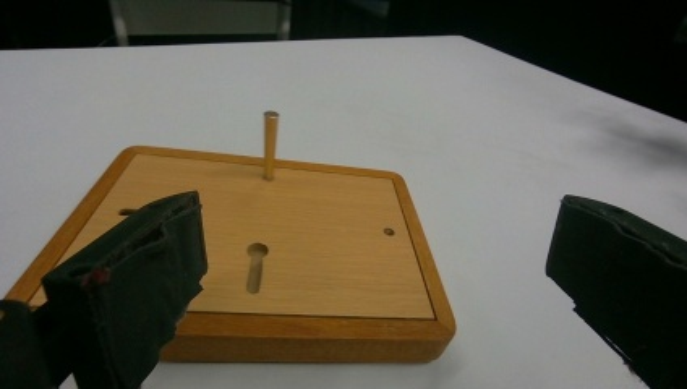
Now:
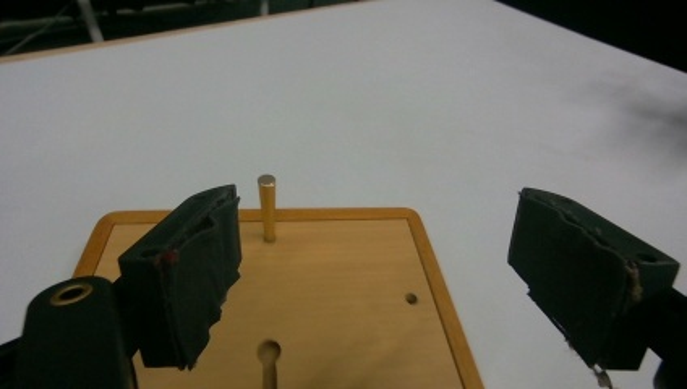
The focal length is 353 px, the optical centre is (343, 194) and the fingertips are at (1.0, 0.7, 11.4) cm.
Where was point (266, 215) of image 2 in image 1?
[267, 161]
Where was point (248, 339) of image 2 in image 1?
[241, 240]
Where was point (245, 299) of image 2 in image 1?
[242, 214]
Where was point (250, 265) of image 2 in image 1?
[248, 193]
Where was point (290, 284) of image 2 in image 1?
[283, 209]
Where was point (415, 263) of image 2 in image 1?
[396, 209]
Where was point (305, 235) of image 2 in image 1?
[300, 179]
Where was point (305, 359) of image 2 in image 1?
[289, 259]
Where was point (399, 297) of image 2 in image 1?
[378, 229]
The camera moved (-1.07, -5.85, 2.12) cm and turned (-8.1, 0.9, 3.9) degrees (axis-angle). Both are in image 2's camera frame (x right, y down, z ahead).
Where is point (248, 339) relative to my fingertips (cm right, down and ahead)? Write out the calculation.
Same point in image 1: (241, 240)
Lens distortion: small
With the camera's turn undone = (241, 240) rotated by (8.1, -0.9, -3.9) degrees = (238, 197)
Shift in y = 197 − 339 = -142 px
Pixels from centre = 197 − 194 = 3 px
Depth = (focal length × move down − pixels from centre × move ahead) / shift = (353 × (-5.85) − 3 × 2.12) / (-142) = (-2065.05 − 6.36) / (-142) = -2071.41 / (-142) = 14.6 cm
Right of the camera = (x − centre x) × depth / focal length = (248 − 343) × 14.6 / 353 = -3.9 cm
Down from the camera = (y − centre y) × depth / focal length = (339 − 194) × 14.6 / 353 = 6.0 cm
From the fingertips = (right, down, depth) − fingertips = (-3.9, 6.0, 14.6) − (1.0, 0.7, 11.4) = (-4.9, 5.3, 3.2) cm
Between the fingers? no
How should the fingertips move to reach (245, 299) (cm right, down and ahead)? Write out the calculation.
Same point in image 1: (242, 214)
Lens distortion: small
With the camera's turn undone = (242, 214) rotated by (8.1, -0.9, -3.9) degrees = (236, 171)
Shift in y = 171 − 299 = -128 px
Pixels from centre = 171 − 194 = -23 px
Depth = (focal length × move down − pixels from centre × move ahead) / shift = (353 × (-5.85) − (-23) × 2.12) / (-128) = (-2065.05 − (-48.76)) / (-128) = -2016.29 / (-128) = 15.8 cm
Right of the camera = (x − centre x) × depth / focal length = (245 − 343) × 15.8 / 353 = -4.4 cm
Down from the camera = (y − centre y) × depth / focal length = (299 − 194) × 15.8 / 353 = 4.7 cm
From the fingertips = (right, down, depth) − fingertips = (-4.4, 4.7, 15.8) − (1.0, 0.7, 11.4) = (-5.4, 4.0, 4.4) cm
Between the fingers? no
